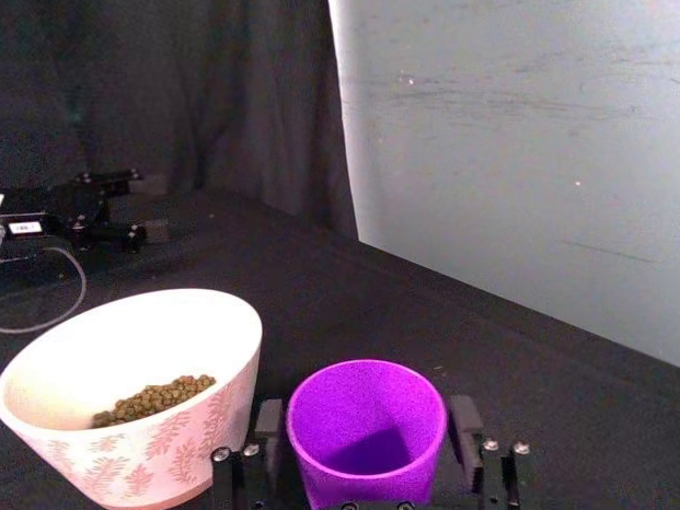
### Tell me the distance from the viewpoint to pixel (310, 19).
~81.7 cm

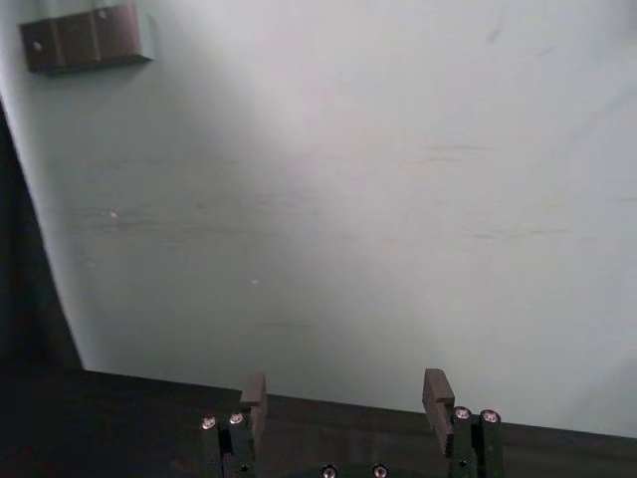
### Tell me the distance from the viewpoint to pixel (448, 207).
~65.4 cm

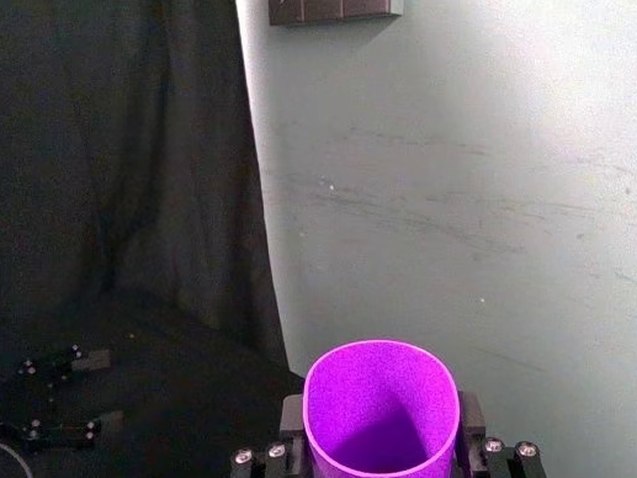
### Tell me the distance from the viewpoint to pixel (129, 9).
~83.9 cm

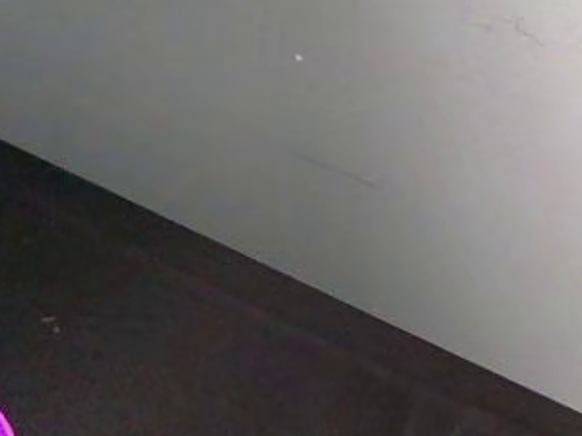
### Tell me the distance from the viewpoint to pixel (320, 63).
~72.2 cm

